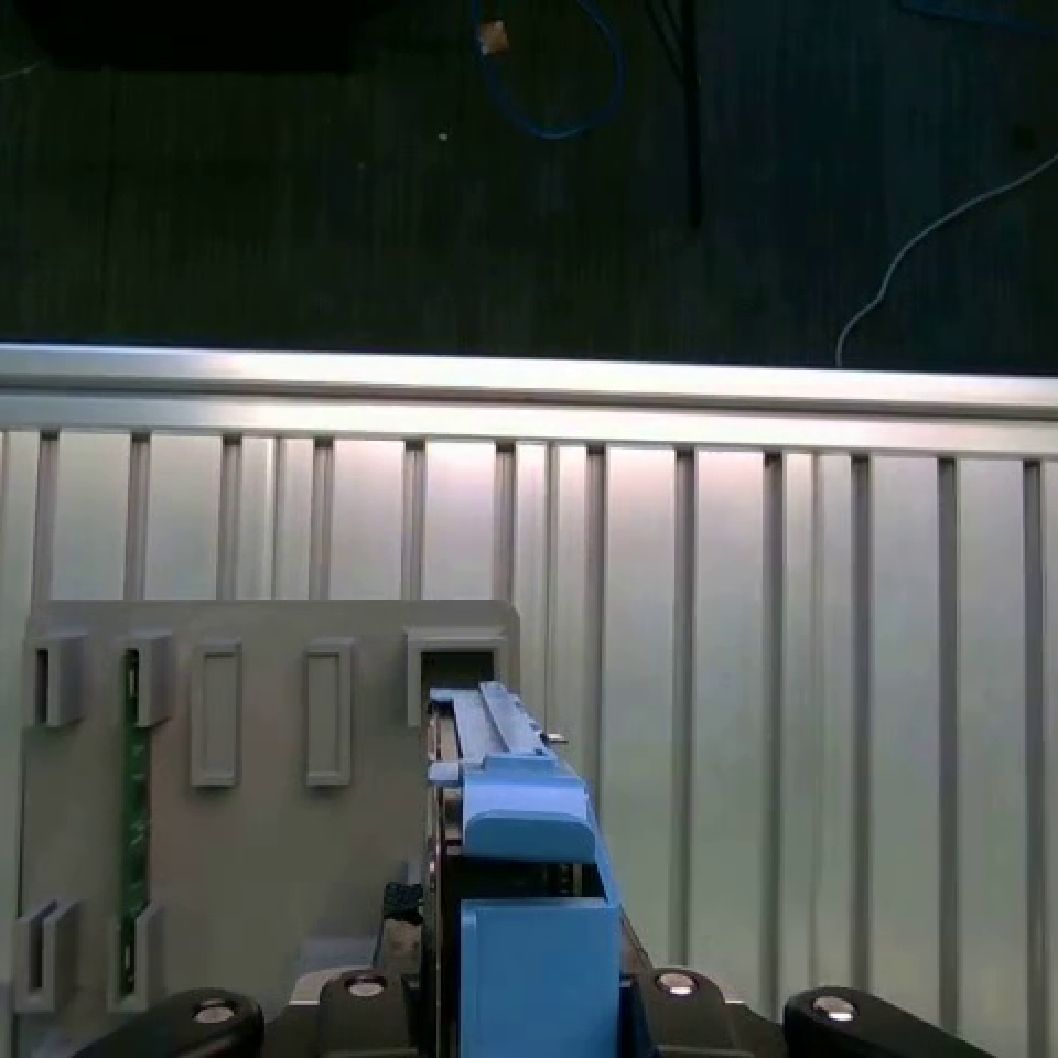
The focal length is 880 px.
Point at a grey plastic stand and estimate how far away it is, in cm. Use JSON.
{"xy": [281, 710], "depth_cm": 35.8}
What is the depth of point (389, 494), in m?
0.378
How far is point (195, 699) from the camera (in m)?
0.351
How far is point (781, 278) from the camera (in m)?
1.235
